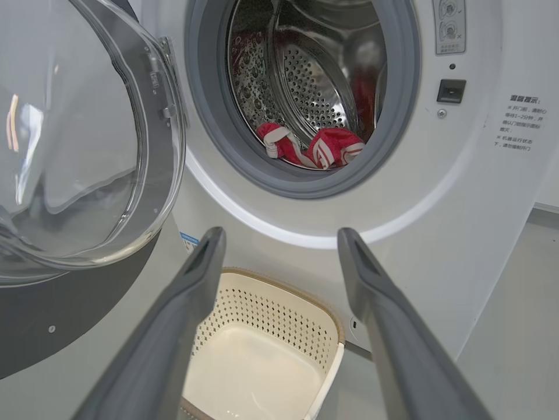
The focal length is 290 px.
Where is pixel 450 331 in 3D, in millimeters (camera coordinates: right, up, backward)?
(239, -169, -394)

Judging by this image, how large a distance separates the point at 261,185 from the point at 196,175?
13.7 cm

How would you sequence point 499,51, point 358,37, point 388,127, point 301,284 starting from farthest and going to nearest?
point 358,37 > point 301,284 > point 388,127 > point 499,51

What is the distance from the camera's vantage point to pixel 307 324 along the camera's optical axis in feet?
1.629

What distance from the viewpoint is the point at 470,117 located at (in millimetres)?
281

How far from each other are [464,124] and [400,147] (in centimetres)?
6.3

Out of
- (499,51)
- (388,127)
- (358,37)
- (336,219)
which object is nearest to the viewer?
(499,51)

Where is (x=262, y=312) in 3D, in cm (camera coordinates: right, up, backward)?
(-3.5, -19.9, -54.7)

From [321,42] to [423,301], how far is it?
0.595 metres

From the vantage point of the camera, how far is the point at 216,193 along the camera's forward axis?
52.0cm

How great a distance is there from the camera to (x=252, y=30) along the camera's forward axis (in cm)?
66.9

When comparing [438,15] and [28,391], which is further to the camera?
[28,391]

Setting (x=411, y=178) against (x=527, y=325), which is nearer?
(x=411, y=178)

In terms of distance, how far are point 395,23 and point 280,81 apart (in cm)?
54.9

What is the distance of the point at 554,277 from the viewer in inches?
26.52

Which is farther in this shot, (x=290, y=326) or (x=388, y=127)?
(x=290, y=326)

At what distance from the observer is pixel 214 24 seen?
41.5 centimetres

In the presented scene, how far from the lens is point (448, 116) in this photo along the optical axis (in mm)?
292

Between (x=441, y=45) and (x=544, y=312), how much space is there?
0.646m

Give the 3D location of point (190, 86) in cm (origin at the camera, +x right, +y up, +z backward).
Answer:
(-13.6, 18.9, -44.4)

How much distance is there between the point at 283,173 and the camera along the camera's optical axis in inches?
18.59

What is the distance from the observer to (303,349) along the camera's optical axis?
0.519m
